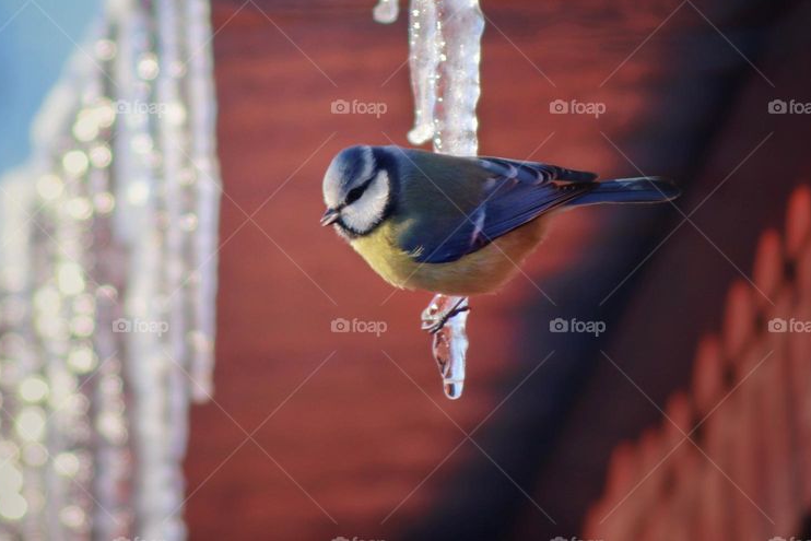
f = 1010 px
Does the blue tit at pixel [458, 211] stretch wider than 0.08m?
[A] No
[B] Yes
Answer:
[A]
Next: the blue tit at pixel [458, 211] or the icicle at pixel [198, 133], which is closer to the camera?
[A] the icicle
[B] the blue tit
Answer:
[B]
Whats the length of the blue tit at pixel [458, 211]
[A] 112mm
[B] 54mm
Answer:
[A]
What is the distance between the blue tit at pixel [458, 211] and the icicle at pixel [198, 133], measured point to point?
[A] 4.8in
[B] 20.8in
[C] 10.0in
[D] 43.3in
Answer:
[A]
